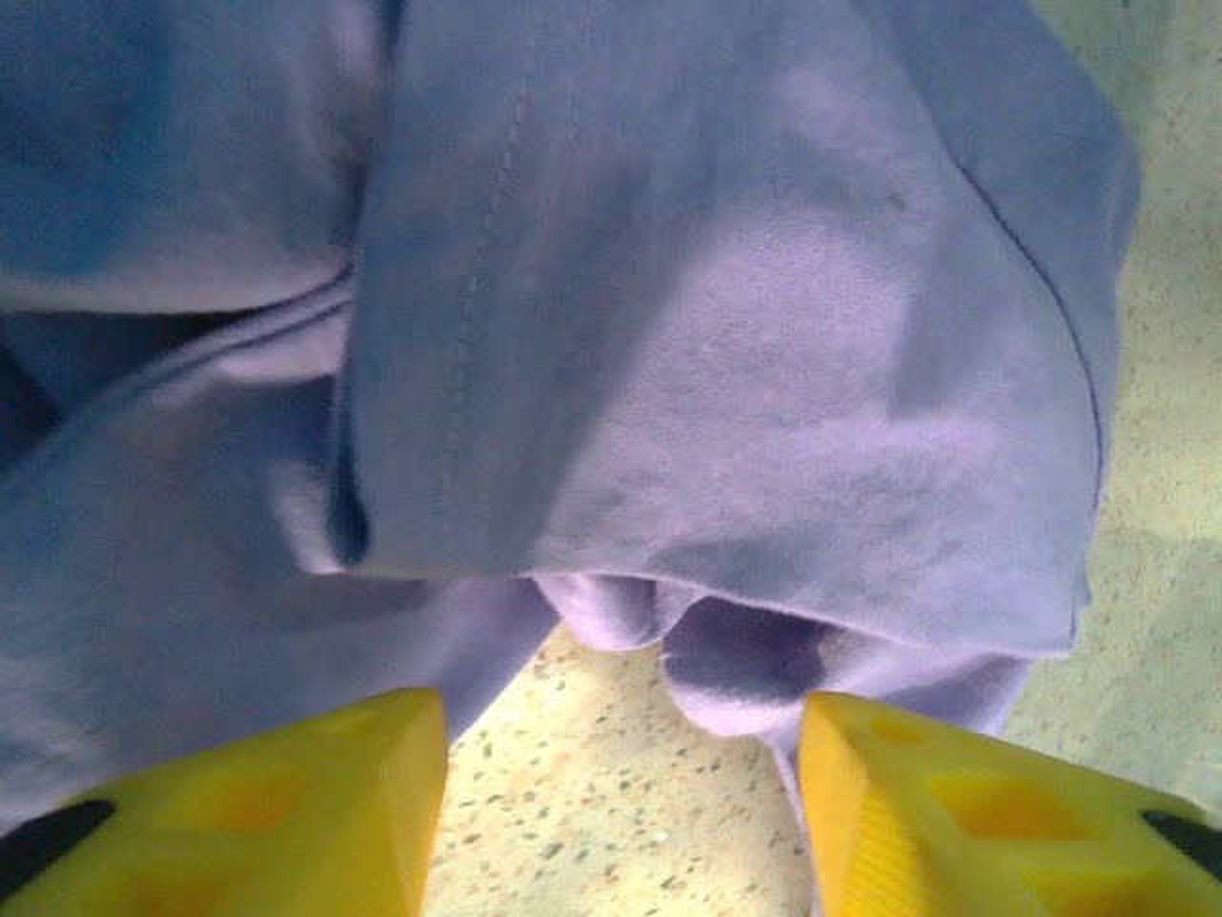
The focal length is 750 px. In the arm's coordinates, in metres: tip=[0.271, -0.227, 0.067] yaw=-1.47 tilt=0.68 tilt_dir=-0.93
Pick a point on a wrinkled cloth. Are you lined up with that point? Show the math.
Wrinkled cloth: pixel (440, 329)
Spot straight below the gripper: (499, 640)
Gap right in the image ~ -0.018 m
Gap up in the image ~ 0.049 m
Image right, in the arm's axes = (cos(yaw), sin(yaw)) = (cos(-1.47), sin(-1.47)) = (0.101, -0.995)
Image up, in the arm's axes = (-sin(yaw), cos(yaw)) = (0.995, 0.101)
Move = gap right * image right + gap up * image up = -0.018 * (0.101, -0.995) + 0.049 * (0.995, 0.101) = (0.047, 0.023) m
New position = tip + move = (0.271, -0.227) + (0.047, 0.023) = (0.318, -0.204) m
Distance to move = sqrt(0.047**2 + 0.023**2) = 0.052 m
Lined up (within 0.02 m)? 0.052 >= 0.02, so no
